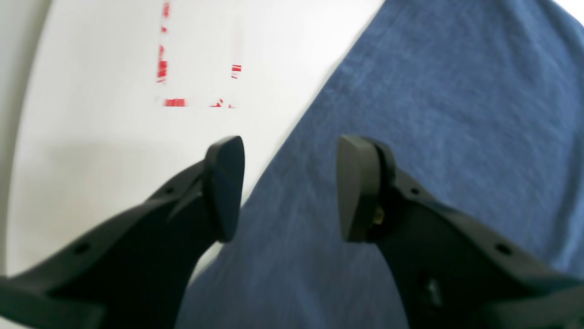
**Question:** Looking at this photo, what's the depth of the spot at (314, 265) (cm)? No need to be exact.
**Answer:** Approximately 21cm.

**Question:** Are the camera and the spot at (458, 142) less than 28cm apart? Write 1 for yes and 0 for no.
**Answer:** 1

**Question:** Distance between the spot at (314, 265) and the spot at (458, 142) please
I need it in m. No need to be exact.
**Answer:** Approximately 0.16m.

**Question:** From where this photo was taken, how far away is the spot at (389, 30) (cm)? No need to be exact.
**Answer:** Approximately 23cm.

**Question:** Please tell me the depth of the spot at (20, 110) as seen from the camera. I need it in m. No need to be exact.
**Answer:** Approximately 0.26m.

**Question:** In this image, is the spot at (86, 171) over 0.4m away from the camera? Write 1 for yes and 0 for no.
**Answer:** 0

